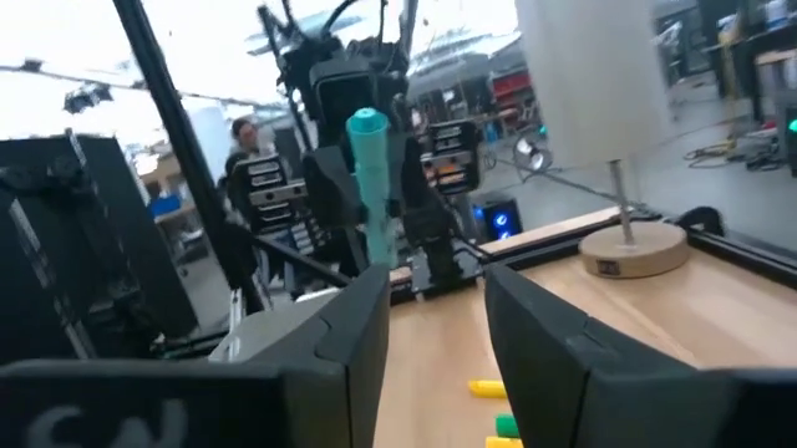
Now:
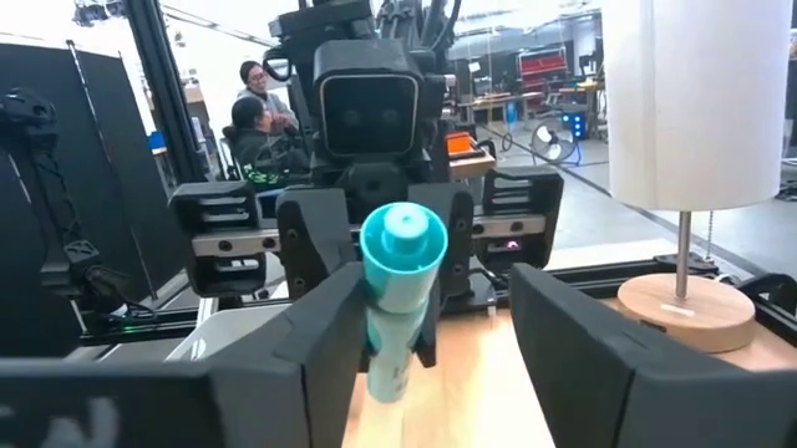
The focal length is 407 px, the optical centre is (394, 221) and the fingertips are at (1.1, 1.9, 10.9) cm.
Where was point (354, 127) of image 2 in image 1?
[340, 109]
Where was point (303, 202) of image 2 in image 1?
[317, 156]
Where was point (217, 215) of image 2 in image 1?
[260, 182]
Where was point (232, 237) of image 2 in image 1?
[274, 189]
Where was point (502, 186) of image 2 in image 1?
[442, 136]
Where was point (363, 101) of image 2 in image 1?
[343, 92]
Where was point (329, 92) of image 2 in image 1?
[322, 90]
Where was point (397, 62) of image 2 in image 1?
[361, 67]
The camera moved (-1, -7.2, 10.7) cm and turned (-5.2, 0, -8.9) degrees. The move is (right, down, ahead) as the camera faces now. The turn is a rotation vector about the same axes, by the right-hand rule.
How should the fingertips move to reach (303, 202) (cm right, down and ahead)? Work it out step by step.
Same point in image 1: (317, 156)
Lens distortion: small
With the camera's turn undone = (317, 156) rotated by (5.2, 0, 8.9) degrees = (330, 106)
Shift in y = 106 - 202 = -96 px
Pixels from centre = 106 - 221 = -115 px
Depth = (focal length * move down - pixels from centre * move ahead) / shift = (407 * (-7.2) - (-115) * 10.7) / (-96) = (-2930.4 - (-1230.5)) / (-96) = -1699.9 / (-96) = 17.7 cm
Right of the camera = (x - centre x) * depth / focal length = (303 - 394) * 17.7 / 407 = -4.0 cm
Down from the camera = (y - centre y) * depth / focal length = (202 - 221) * 17.7 / 407 = -0.8 cm
Offset = (right, down, depth) - fingertips = (-4.0, -0.8, 17.7) - (1.1, 1.9, 10.9) = (-5.1, -2.7, 6.8) cm
Is that point where the fingertips would close? no
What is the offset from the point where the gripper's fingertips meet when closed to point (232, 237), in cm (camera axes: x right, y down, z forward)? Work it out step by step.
Same point in image 1: (274, 189)
Lens distortion: small
With the camera's turn undone = (274, 189) rotated by (5.2, 0, 8.9) degrees = (282, 133)
Shift in y = 133 - 237 = -104 px
Pixels from centre = 133 - 221 = -88 px
Depth = (focal length * move down - pixels from centre * move ahead) / shift = (407 * (-7.2) - (-88) * 10.7) / (-104) = (-2930.4 - (-941.6)) / (-104) = -1988.8 / (-104) = 19.1 cm
Right of the camera = (x - centre x) * depth / focal length = (232 - 394) * 19.1 / 407 = -7.6 cm
Down from the camera = (y - centre y) * depth / focal length = (237 - 221) * 19.1 / 407 = 0.8 cm
Offset = (right, down, depth) - fingertips = (-7.6, 0.8, 19.1) - (1.1, 1.9, 10.9) = (-8.7, -1.1, 8.2) cm
Is that point where the fingertips would close? no
